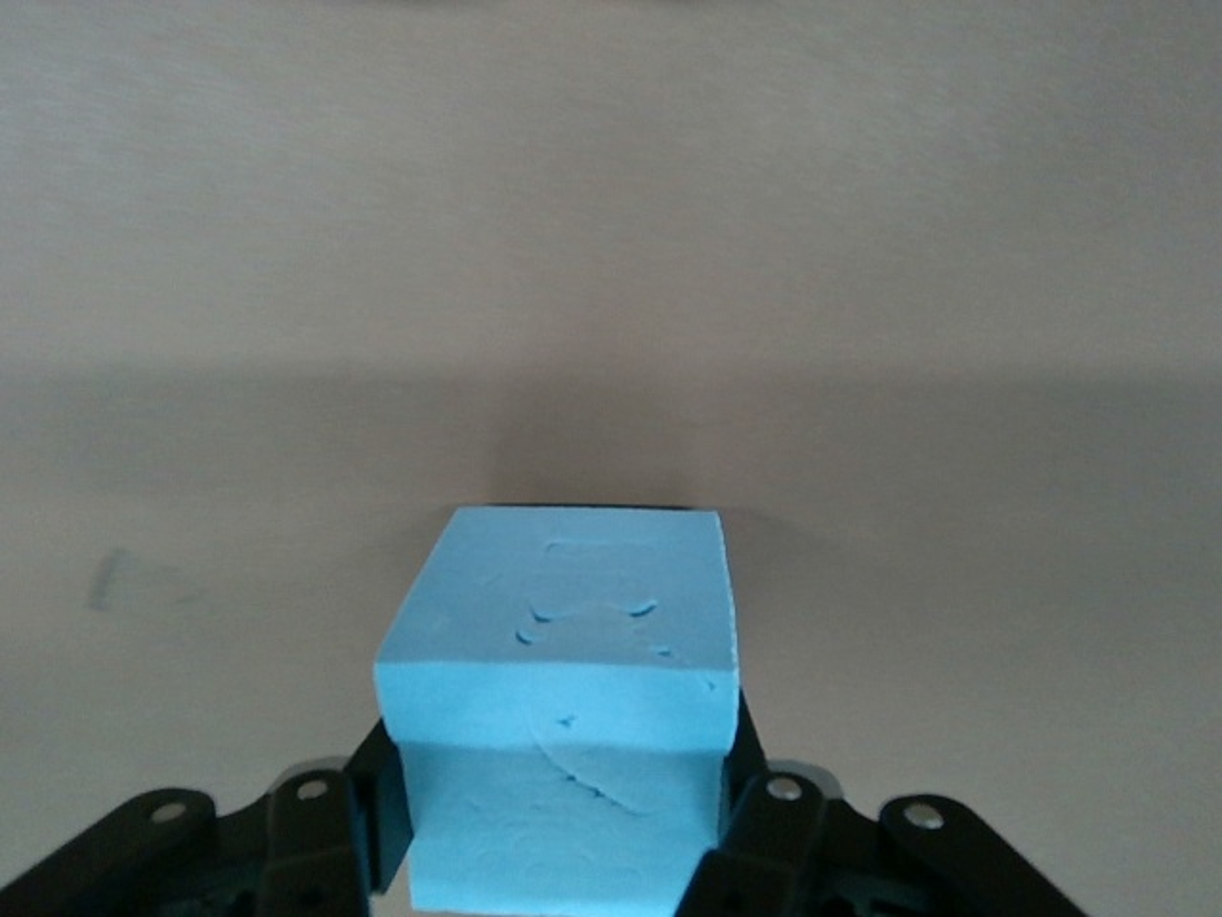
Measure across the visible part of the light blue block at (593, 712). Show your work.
True size ≈ 5.9 cm
Edges: (382, 712), (736, 712)
Apparent size = 736 − 382 = 354 px
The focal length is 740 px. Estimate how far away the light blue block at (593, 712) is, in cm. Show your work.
Depth = focal length × true size ÷ apparent size = 740 × 5.9 ÷ 354 = 12.3 cm
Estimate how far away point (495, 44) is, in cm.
15.5
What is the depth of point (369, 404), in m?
0.176
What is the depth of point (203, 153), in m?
0.161
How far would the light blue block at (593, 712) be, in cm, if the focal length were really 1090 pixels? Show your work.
Depth = focal length × true size ÷ apparent size = 1090 × 5.9 ÷ 354 = 18.2 cm
